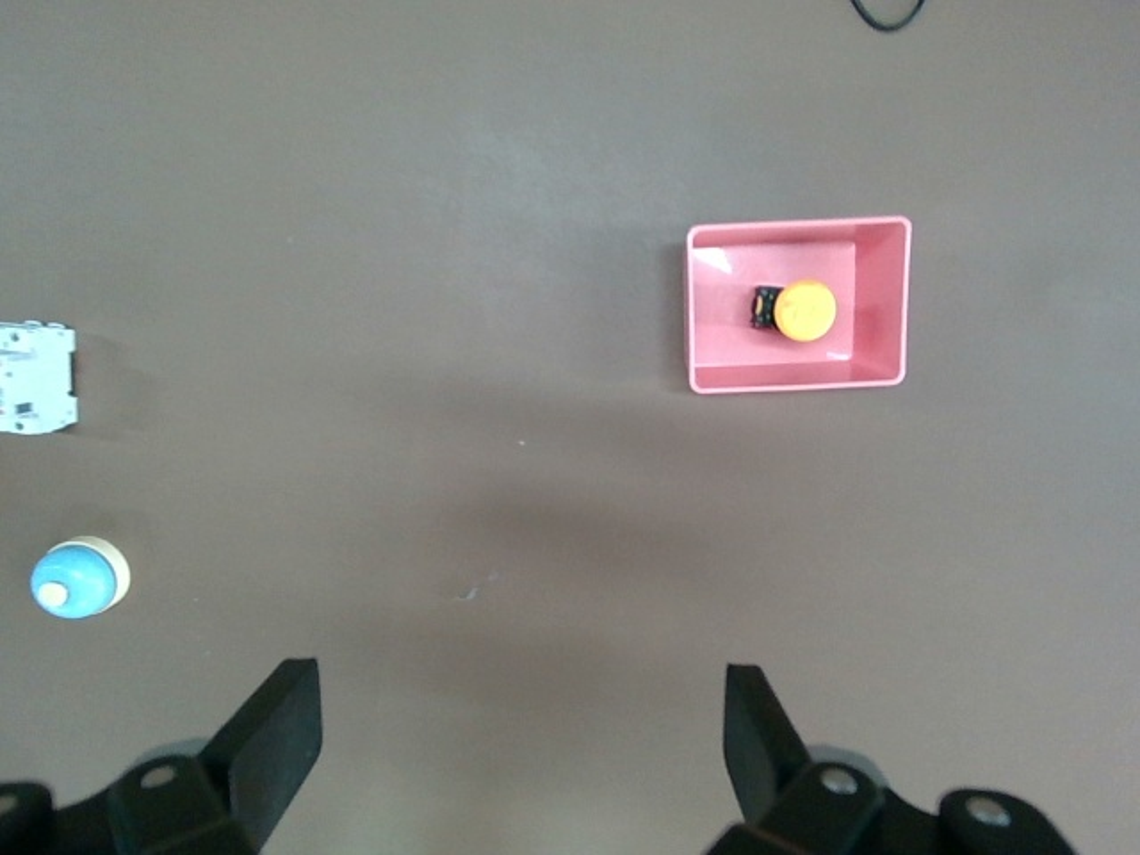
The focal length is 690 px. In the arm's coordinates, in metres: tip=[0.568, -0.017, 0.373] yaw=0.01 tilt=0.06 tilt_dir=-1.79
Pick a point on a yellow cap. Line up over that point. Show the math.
Yellow cap: pixel (806, 303)
Where the gripper would land: (562, 423)
Gap right in the picture ≈ 0.158 m
Gap up in the picture ≈ 0.089 m
Picture right, in the arm's axes = (cos(yaw), sin(yaw)) = (cos(0.01), sin(0.01)) = (1.000, 0.010)
Picture up, in the arm's axes = (-sin(yaw), cos(yaw)) = (-0.010, 1.000)
Move = gap right × picture right + gap up × picture up = 0.158 × (1.000, 0.010) + 0.089 × (-0.010, 1.000) = (0.157, 0.091) m
New position = tip + move = (0.568, -0.017) + (0.157, 0.091) = (0.725, 0.074) m
Distance to move = √(0.157² + 0.091²) = 0.181 m
Lined up to begin with (within 0.02 m)? 0.181 ≥ 0.02, so no
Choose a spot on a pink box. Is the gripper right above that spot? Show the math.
Pink box: pixel (861, 257)
Where the gripper would land: (562, 423)
Gap right in the picture ≈ 0.220 m
Gap up in the picture ≈ 0.123 m
Picture right, in the arm's axes = (cos(yaw), sin(yaw)) = (cos(0.01), sin(0.01)) = (1.000, 0.010)
Picture up, in the arm's axes = (-sin(yaw), cos(yaw)) = (-0.010, 1.000)
Move = gap right × picture right + gap up × picture up = 0.220 × (1.000, 0.010) + 0.123 × (-0.010, 1.000) = (0.219, 0.125) m
New position = tip + move = (0.568, -0.017) + (0.219, 0.125) = (0.787, 0.108) m
Distance to move = √(0.219² + 0.125²) = 0.252 m
Lined up (within 0.02 m)? 0.252 ≥ 0.02, so no
